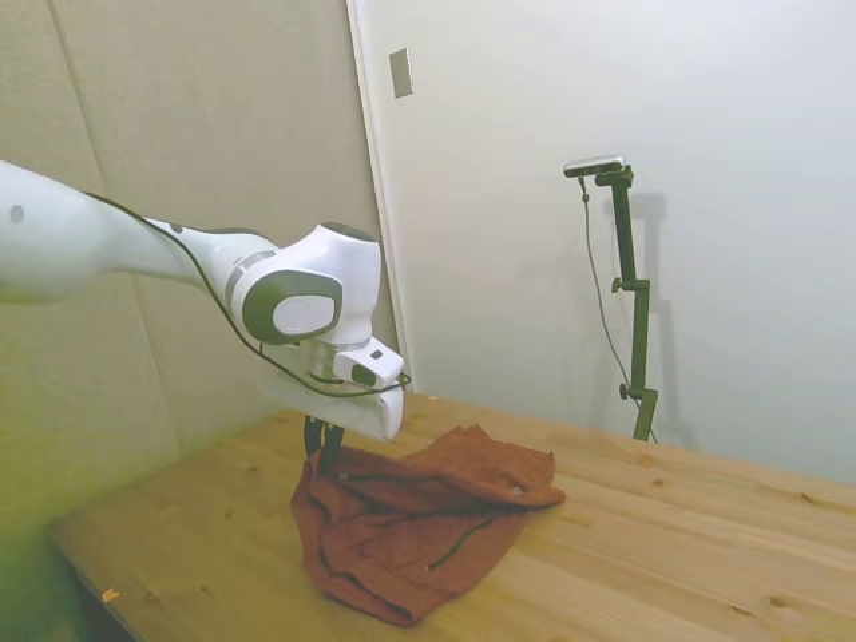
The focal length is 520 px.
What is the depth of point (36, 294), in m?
0.41
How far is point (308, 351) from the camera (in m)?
0.64
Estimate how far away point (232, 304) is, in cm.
56.5
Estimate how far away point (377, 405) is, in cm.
65.7
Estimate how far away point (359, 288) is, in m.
0.61
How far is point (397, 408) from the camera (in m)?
0.67
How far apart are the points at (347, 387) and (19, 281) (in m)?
0.36
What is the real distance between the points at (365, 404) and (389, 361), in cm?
6.3
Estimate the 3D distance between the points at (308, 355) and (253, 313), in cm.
11.9
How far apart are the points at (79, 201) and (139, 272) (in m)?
0.14
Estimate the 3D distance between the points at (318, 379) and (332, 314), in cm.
11.5
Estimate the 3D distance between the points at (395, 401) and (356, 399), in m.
0.05
